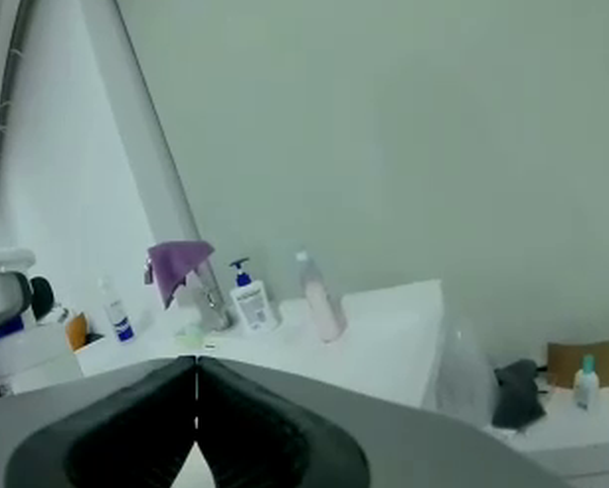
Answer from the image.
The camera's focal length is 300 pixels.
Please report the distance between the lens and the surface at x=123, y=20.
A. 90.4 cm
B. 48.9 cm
A
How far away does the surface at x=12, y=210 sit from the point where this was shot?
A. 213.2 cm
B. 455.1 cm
A
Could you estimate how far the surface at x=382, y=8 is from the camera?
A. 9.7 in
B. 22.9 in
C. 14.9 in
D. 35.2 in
B
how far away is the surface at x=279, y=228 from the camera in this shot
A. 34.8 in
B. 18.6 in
A
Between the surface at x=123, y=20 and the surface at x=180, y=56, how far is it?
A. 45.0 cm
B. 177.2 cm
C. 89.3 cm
A
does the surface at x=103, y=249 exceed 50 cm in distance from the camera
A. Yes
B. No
A
